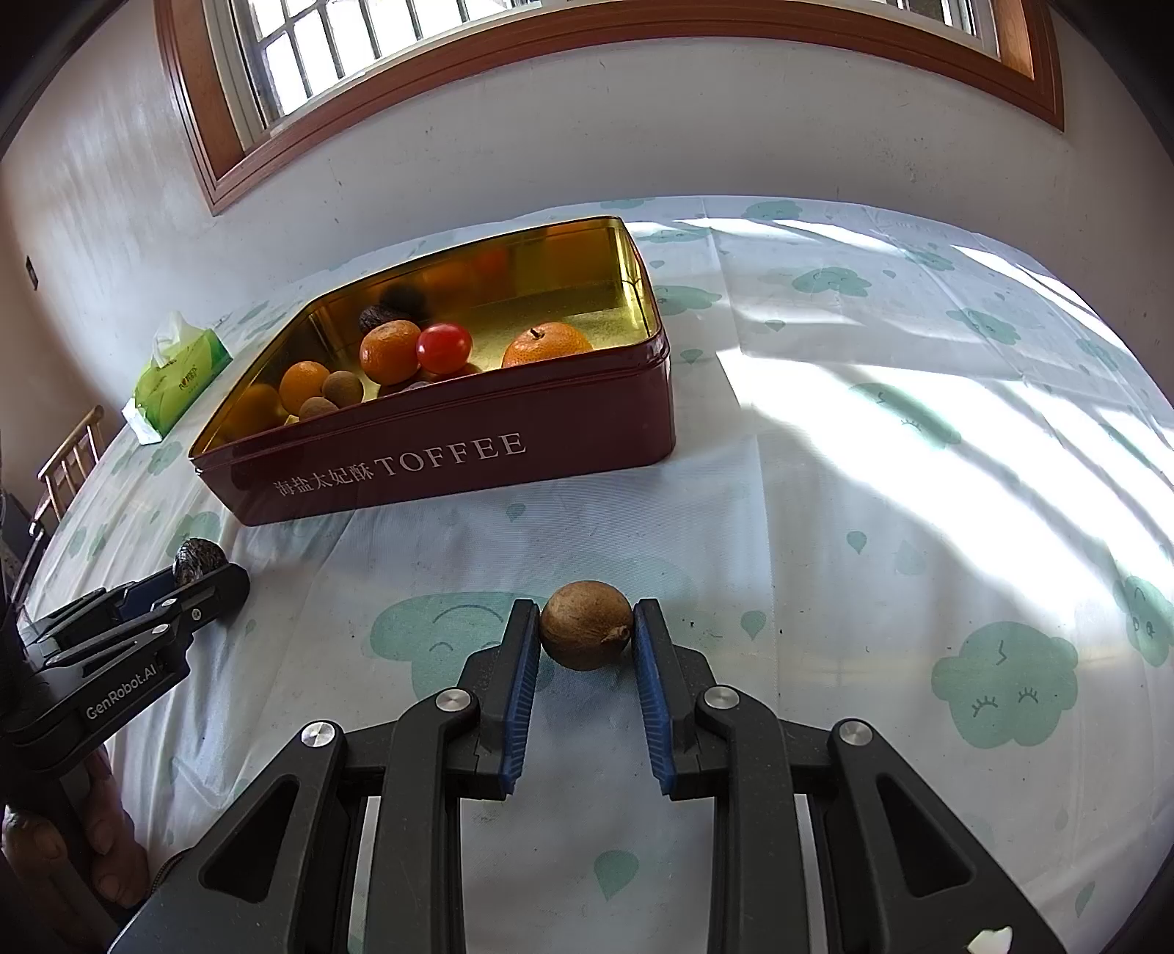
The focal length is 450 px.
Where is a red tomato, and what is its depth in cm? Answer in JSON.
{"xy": [442, 349], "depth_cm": 22.2}
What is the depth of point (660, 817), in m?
0.092
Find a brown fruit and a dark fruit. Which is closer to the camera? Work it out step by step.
Brown fruit: at (585, 627), depth ≈ 10.8 cm
Dark fruit: at (197, 555), depth ≈ 15.2 cm
Compare the depths: 10.8 < 15.2
Closer: brown fruit
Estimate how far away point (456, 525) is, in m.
0.167
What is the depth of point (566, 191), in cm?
52.8
